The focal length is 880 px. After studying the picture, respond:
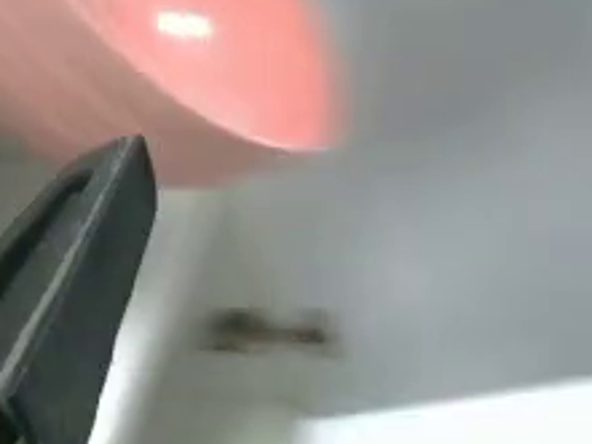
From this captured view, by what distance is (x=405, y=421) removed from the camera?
2.579ft

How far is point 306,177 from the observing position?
598 millimetres

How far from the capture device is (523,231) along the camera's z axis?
2.066 ft

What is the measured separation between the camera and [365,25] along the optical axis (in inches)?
20.44

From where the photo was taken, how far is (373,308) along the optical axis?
683 millimetres

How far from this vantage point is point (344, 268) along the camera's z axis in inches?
25.77

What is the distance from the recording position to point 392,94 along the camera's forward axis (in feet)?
1.814

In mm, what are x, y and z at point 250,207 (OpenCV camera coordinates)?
(-30, -11, 615)

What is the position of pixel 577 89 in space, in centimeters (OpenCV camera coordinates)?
(18.4, -8.8, 54.9)

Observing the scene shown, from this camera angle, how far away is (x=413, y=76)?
1.782 ft

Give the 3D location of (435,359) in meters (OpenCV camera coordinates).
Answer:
(0.117, 0.115, 0.723)

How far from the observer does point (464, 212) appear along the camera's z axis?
618mm
